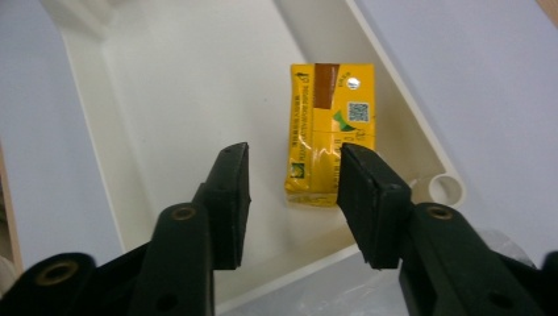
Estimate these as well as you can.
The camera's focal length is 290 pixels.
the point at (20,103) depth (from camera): 26.7 centimeters
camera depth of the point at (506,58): 24.8 centimeters
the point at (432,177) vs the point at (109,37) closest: the point at (432,177)
